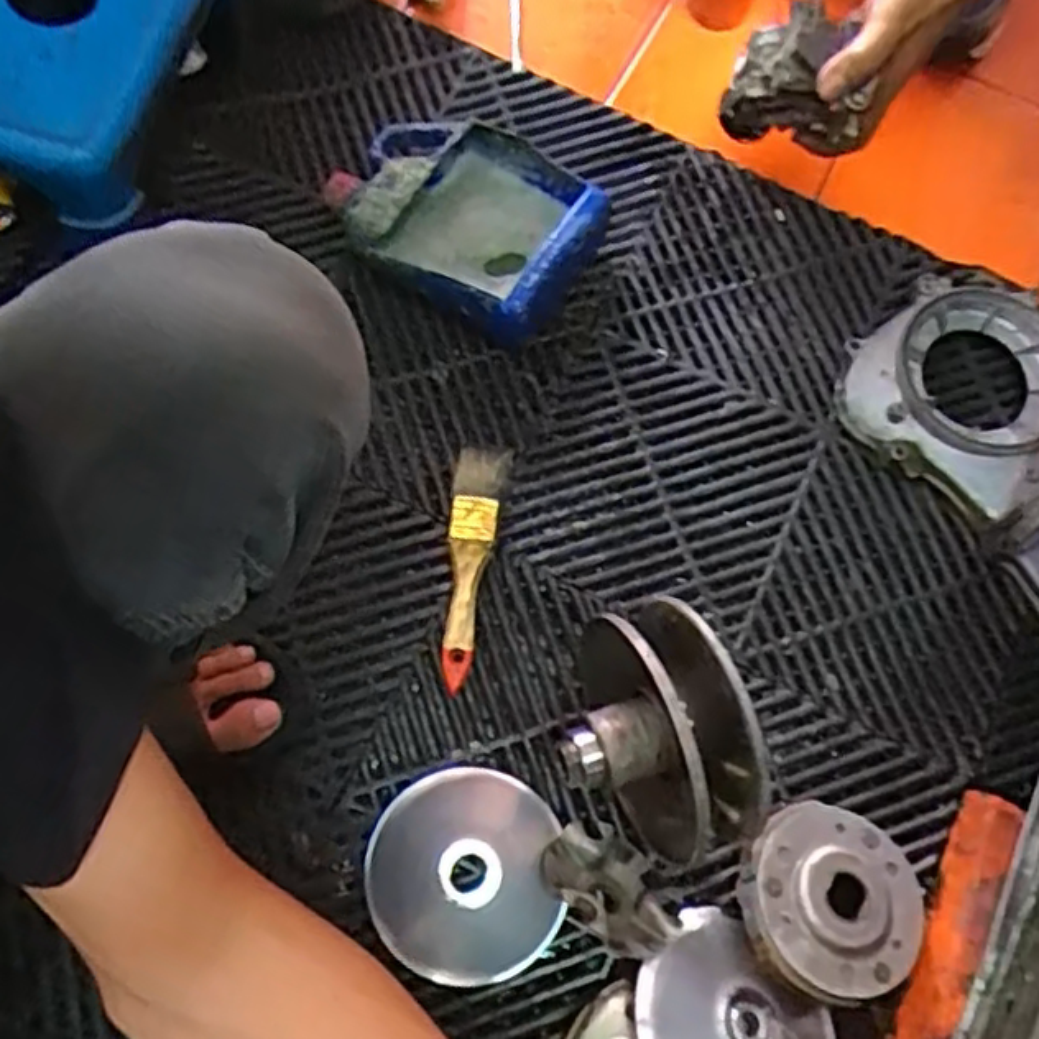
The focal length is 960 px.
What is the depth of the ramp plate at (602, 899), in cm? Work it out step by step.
Endpoints: (562, 828), (663, 948)
Physical span: about 9.9 cm
Span in pixels = sqrt((663 - 562)^2 + (948 - 828)^2) = 157 px
Depth = focal length * physical span / span in pixels = 960 * 9.9 / 157 = 60.5 cm
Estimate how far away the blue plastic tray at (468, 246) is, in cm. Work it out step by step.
Endpoints: (370, 146), (575, 281)
Physical span: about 20.0 cm
Span in pixels = sqrt((575 - 370)^2 + (281 - 146)^2) = 245 px
Depth = focal length * physical span / span in pixels = 960 * 20.0 / 245 = 78.4 cm
